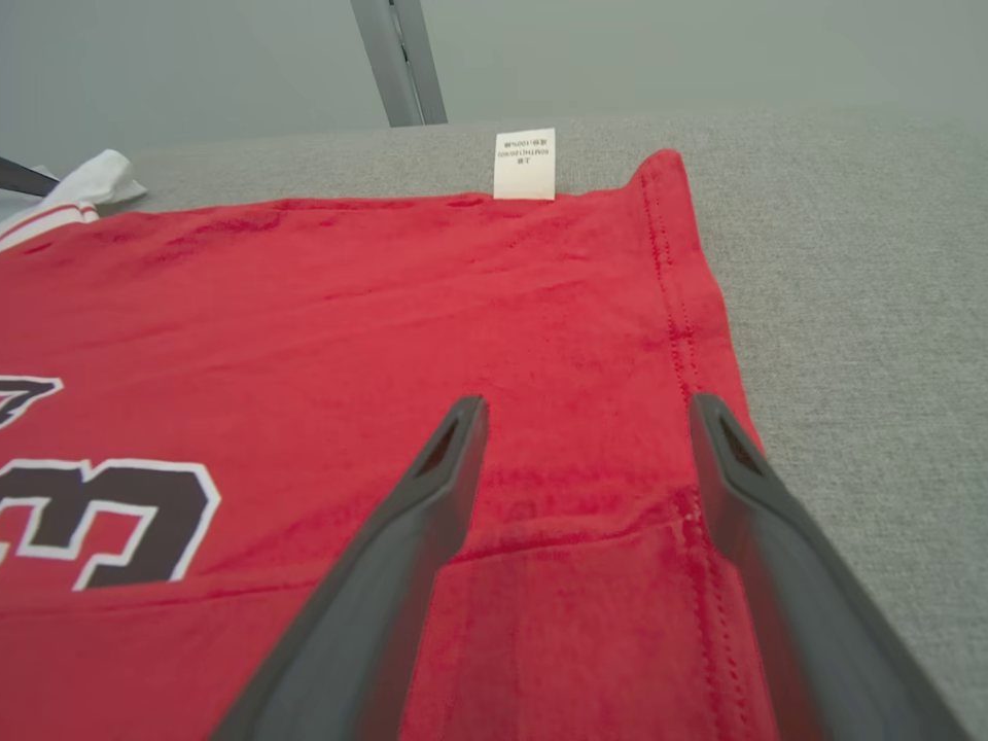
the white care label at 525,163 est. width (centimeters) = 3
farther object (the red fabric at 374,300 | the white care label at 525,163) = white care label
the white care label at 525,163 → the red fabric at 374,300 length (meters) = 0.09
